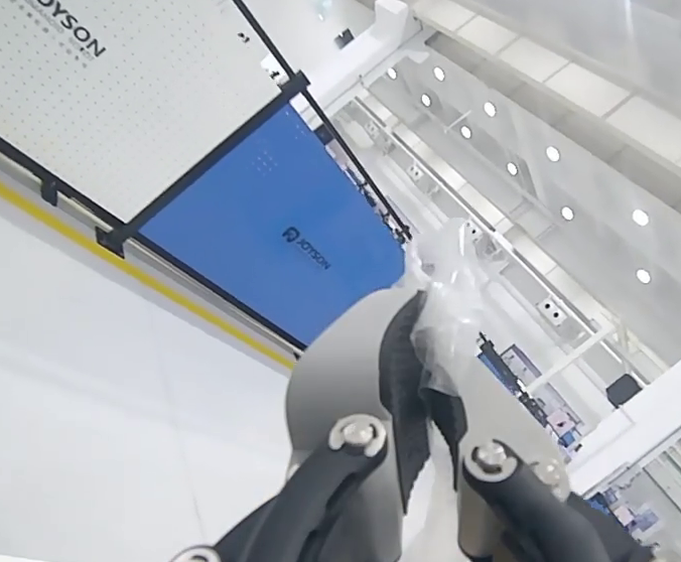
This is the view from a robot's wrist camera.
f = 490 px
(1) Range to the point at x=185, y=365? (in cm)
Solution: 215.7 cm.
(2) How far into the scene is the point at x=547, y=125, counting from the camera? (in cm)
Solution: 658.3 cm.
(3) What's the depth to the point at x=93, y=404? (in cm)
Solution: 156.3 cm.
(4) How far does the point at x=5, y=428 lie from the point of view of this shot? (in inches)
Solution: 49.6 in.
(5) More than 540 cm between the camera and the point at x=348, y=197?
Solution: Nope.
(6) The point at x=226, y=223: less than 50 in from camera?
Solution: Nope.
